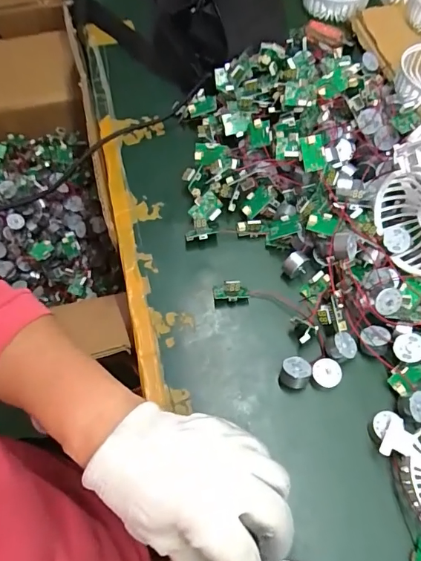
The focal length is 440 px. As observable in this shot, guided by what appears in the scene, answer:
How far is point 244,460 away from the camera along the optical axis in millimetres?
236

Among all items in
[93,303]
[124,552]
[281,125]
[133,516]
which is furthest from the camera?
[93,303]

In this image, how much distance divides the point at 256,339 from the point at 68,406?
0.534 feet

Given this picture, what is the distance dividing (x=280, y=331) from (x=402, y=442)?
127 mm

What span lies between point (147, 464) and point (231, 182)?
0.267 m

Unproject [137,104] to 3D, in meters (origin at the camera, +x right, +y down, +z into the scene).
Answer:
(-0.091, -0.222, 0.565)

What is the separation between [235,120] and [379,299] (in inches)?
9.22

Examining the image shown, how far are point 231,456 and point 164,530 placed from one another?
1.95 inches

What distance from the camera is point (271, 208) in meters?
0.421

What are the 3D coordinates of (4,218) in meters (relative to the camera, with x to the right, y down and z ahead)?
(-0.297, -0.088, 0.648)

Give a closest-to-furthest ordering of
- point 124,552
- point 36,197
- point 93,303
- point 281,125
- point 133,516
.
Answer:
point 133,516 < point 124,552 < point 281,125 < point 93,303 < point 36,197

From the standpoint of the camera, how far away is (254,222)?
1.332 ft

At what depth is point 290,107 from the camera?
421mm

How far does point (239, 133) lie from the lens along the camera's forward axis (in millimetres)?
457

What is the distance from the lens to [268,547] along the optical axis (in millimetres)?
231

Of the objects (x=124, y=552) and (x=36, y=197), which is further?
(x=36, y=197)

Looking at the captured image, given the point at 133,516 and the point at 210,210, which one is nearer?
the point at 133,516

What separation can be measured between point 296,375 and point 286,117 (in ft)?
0.816

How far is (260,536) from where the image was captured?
22.1 cm

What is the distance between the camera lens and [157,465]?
0.227m

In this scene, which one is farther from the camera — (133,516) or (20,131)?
(20,131)

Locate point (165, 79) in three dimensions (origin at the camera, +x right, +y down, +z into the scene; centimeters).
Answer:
(-5.4, -24.8, 55.1)

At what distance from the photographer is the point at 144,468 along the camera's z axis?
0.226m
